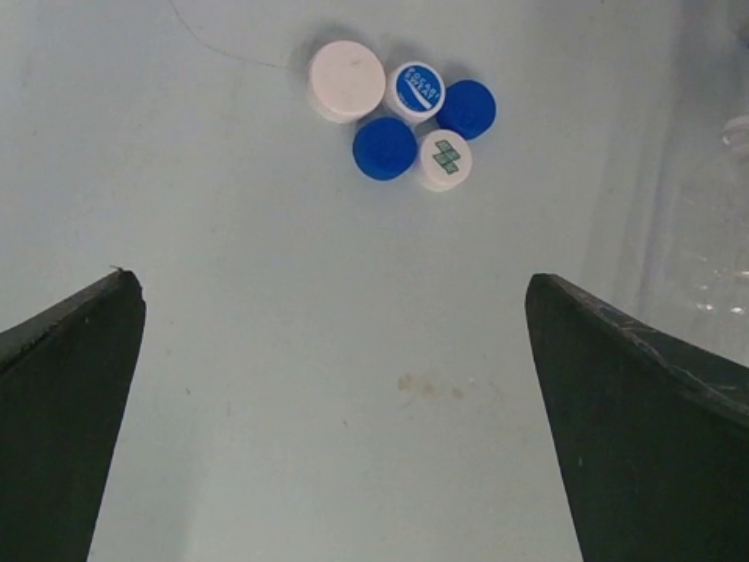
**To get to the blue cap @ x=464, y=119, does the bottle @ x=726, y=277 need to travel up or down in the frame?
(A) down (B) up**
B

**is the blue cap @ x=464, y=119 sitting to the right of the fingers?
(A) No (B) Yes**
B

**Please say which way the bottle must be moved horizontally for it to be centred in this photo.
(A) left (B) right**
A

